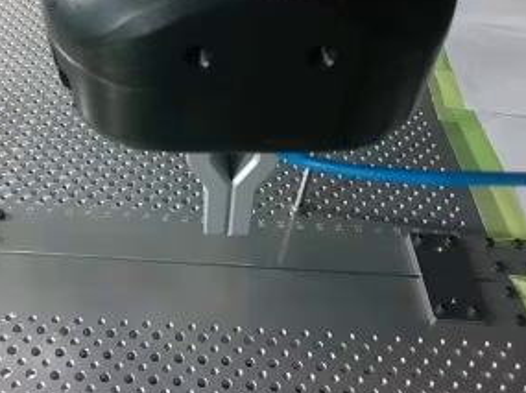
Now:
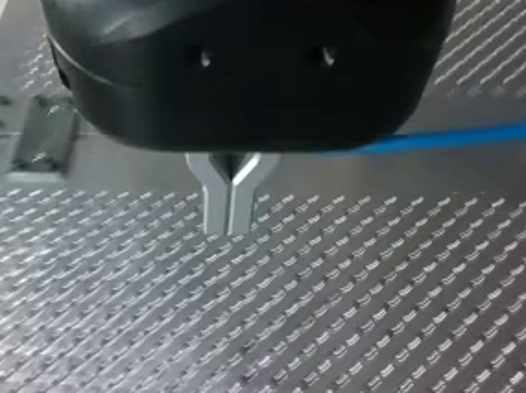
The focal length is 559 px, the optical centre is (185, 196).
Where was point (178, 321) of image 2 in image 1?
out of view
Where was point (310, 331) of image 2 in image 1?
out of view
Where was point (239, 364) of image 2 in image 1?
out of view
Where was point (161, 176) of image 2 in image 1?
out of view
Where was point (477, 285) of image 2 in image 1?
out of view
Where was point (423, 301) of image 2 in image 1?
out of view
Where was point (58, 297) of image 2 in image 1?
out of view
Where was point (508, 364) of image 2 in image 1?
out of view
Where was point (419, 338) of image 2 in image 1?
out of view
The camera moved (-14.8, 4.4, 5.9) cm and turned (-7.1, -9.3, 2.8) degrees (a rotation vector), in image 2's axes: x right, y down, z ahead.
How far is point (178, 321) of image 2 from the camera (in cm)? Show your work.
Match in image 1: out of view, so can't triangulate
Depth by eye ≈ 40.9 cm
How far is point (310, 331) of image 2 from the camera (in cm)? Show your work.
Match in image 1: out of view, so can't triangulate
Depth by eye ≈ 39.4 cm
